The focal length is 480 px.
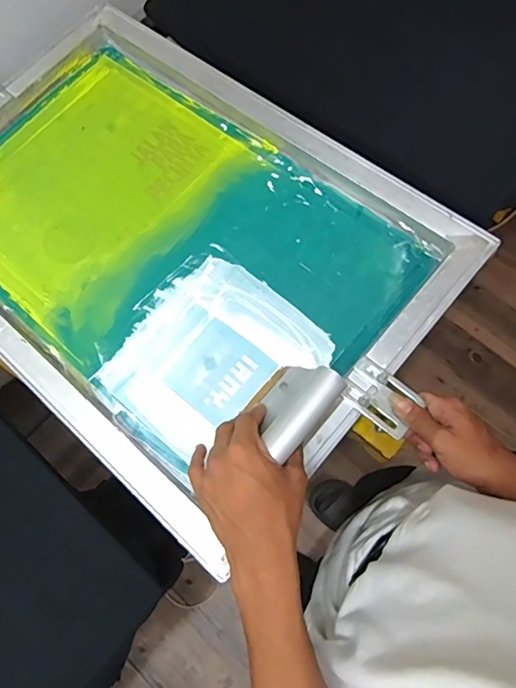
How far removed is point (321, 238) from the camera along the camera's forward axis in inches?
23.45

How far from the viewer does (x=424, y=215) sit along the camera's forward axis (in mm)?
577

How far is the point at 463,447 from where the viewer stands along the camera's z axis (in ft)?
1.45

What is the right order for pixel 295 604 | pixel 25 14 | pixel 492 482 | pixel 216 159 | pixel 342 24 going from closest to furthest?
pixel 295 604, pixel 492 482, pixel 216 159, pixel 25 14, pixel 342 24

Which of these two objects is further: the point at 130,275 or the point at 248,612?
the point at 130,275

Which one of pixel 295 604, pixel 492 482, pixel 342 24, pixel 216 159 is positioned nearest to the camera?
pixel 295 604

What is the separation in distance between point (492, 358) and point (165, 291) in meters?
1.19

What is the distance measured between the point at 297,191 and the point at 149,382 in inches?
11.97

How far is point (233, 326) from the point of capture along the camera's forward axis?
0.56 m

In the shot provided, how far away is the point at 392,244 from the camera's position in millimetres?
589

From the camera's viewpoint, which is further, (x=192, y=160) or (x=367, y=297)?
(x=192, y=160)

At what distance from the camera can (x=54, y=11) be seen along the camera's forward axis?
795 millimetres

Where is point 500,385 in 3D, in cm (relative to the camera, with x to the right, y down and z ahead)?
(69.8, 11.9, 144.5)

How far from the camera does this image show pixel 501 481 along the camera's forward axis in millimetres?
424

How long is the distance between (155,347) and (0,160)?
376 mm

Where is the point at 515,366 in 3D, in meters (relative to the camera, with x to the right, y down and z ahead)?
(0.747, 0.065, 1.457)

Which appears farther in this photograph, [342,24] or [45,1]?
[342,24]

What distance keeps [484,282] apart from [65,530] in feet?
4.53

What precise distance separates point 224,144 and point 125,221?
171mm

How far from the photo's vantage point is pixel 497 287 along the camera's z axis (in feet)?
4.98

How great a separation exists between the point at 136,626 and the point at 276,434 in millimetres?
333

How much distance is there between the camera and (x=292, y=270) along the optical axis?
0.59 metres

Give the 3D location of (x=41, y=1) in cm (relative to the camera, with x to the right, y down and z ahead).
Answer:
(-35.6, -56.3, 77.3)
